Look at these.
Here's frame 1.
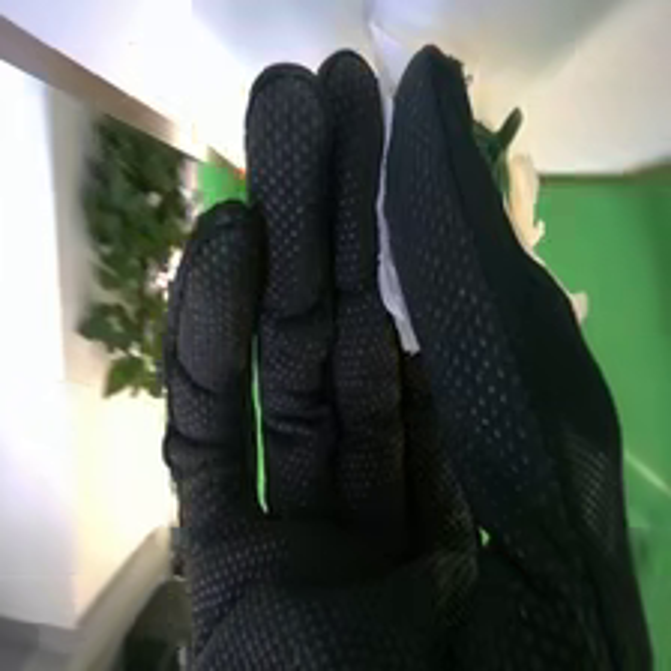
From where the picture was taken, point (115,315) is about 272 cm away.
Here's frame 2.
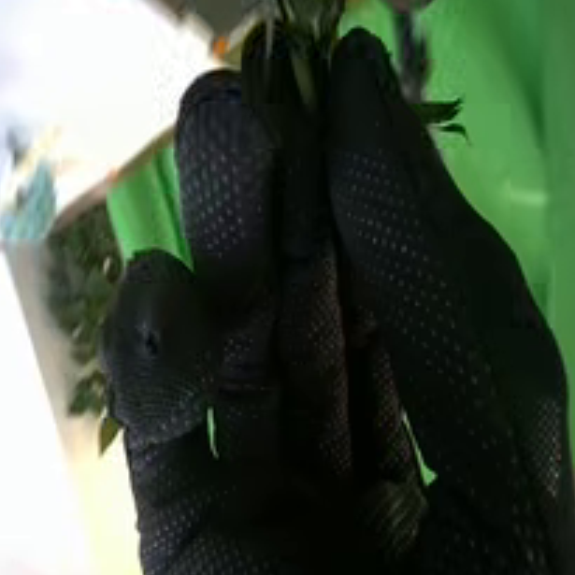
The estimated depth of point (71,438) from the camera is 283 cm.
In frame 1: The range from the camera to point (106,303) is 272 cm.
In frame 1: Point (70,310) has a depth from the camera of 251 cm.
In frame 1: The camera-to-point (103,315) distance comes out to 271 cm.
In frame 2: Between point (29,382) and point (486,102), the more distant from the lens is point (29,382).
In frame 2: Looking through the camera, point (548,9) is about 101 cm away.
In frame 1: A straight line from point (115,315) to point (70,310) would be 29 cm long.
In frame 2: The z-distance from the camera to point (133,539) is 310 cm.
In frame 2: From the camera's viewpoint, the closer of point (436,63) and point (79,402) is point (436,63).
